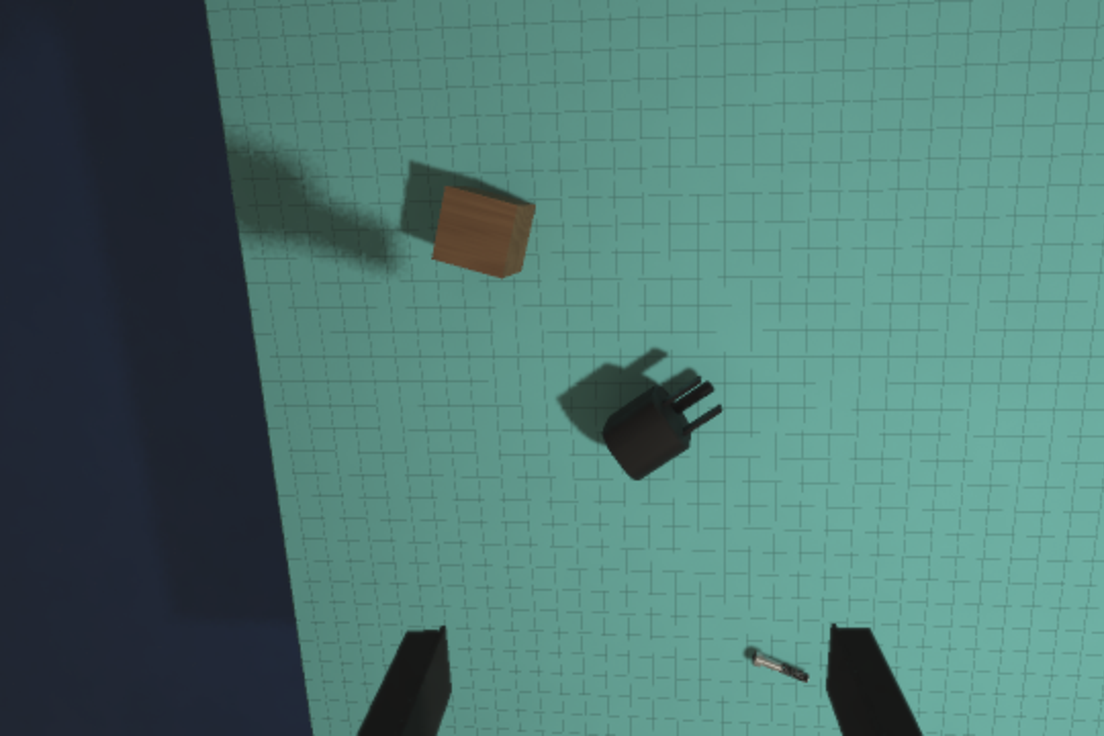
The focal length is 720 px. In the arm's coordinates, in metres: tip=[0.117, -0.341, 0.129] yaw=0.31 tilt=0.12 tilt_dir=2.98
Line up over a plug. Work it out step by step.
Plug: pixel (655, 428)
Spot straight below the gripper: (685, 388)
Offset right in the image ≈ -0.009 m
Offset up in the image ≈ -0.005 m
Image right, in the arm's axes = (cos(yaw), sin(yaw)) = (cos(0.31), sin(0.31)) = (0.952, 0.305)
Image up, in the arm's axes = (-sin(yaw), cos(yaw)) = (-0.305, 0.952)
Move = offset right × image right + offset up × image up = -0.009 × (0.952, 0.305) + (-0.005) × (-0.305, 0.952) = (-0.007, -0.008) m
Goal = tip + move = (0.117, -0.341) + (-0.007, -0.008) = (0.110, -0.349) m
Distance to move = √((-0.007)² + (-0.008)²) = 0.011 m
Lined up before moving (within 0.02 m)? 0.011 < 0.02, so yes
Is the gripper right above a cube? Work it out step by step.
Cube: pixel (483, 232)
Spot straight below the gripper: (685, 388)
Offset right in the image ≈ -0.068 m
Offset up in the image ≈ 0.060 m
Image right, in the arm's axes = (cos(yaw), sin(yaw)) = (cos(0.31), sin(0.31)) = (0.952, 0.305)
Image up, in the arm's axes = (-sin(yaw), cos(yaw)) = (-0.305, 0.952)
Move = offset right × image right + offset up × image up = -0.068 × (0.952, 0.305) + 0.060 × (-0.305, 0.952) = (-0.083, 0.036) m
Goal = tip + move = (0.117, -0.341) + (-0.083, 0.036) = (0.034, -0.305) m
Distance to move = √((-0.083)² + 0.036²) = 0.090 m
Lined up (within 0.02 m)? 0.090 ≥ 0.02, so no
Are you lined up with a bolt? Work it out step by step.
Bolt: pixel (777, 667)
Spot straight below the gripper: (685, 388)
Offset right in the image ≈ 0.040 m
Offset up in the image ≈ -0.116 m
Image right, in the arm's axes = (cos(yaw), sin(yaw)) = (cos(0.31), sin(0.31)) = (0.952, 0.305)
Image up, in the arm's axes = (-sin(yaw), cos(yaw)) = (-0.305, 0.952)
Move = offset right × image right + offset up × image up = 0.040 × (0.952, 0.305) + (-0.116) × (-0.305, 0.952) = (0.073, -0.098) m
Goal = tip + move = (0.117, -0.341) + (0.073, -0.098) = (0.190, -0.439) m
Distance to move = √(0.073² + (-0.098)²) = 0.122 m
Lined up (within 0.02 m)? 0.122 ≥ 0.02, so no
